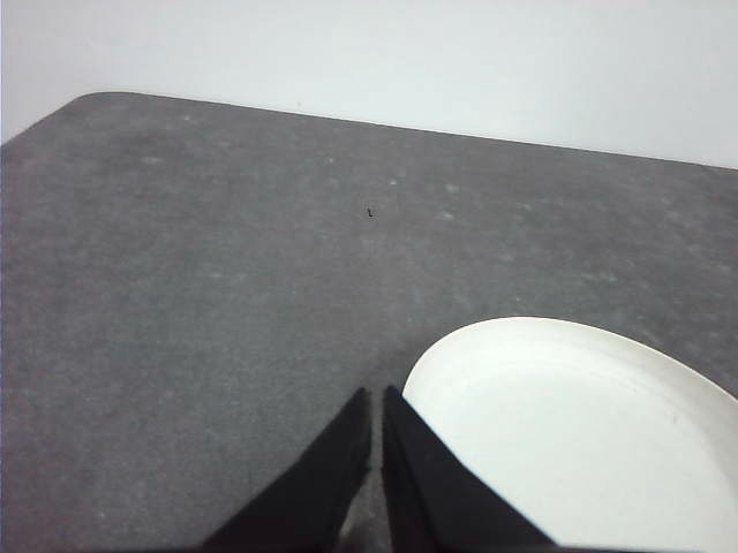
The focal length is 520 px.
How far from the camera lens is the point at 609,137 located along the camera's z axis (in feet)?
2.509

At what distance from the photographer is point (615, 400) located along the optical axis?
31.7cm

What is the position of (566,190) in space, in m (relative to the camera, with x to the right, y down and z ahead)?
(0.219, -0.101, 0.610)

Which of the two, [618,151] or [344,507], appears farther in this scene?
[618,151]

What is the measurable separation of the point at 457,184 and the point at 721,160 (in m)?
0.495

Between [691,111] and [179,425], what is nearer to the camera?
[179,425]

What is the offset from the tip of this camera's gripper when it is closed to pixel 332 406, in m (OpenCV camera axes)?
(-0.025, 0.039, 0.156)

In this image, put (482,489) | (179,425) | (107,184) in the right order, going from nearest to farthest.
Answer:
(482,489)
(179,425)
(107,184)

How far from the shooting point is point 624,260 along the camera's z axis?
480 millimetres

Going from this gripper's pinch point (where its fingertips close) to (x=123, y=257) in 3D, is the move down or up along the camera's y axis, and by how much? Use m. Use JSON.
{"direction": "up", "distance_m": 0.043}

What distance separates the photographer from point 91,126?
564mm

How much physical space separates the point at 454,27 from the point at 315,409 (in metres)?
0.565

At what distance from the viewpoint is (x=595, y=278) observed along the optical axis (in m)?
0.444

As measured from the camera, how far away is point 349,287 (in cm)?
37.6

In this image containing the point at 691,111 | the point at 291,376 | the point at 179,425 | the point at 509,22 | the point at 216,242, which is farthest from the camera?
the point at 691,111

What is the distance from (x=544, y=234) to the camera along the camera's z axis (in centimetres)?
50.1

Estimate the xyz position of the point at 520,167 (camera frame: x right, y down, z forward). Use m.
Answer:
(0.178, -0.137, 0.654)

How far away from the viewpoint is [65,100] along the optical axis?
66.3 cm

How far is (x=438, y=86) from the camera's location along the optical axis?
70.5cm

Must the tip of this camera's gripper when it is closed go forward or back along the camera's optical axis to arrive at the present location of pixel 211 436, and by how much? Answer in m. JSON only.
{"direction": "forward", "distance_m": 0.128}

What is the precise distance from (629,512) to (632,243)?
0.326 metres

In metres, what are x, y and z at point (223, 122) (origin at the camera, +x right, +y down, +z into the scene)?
(-0.186, -0.186, 0.632)

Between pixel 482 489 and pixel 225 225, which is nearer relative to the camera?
pixel 482 489

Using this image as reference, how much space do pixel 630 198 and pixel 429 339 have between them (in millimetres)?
404

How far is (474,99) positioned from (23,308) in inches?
23.36

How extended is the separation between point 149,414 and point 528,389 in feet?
0.681

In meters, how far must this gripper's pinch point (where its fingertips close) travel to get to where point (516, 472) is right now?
0.166
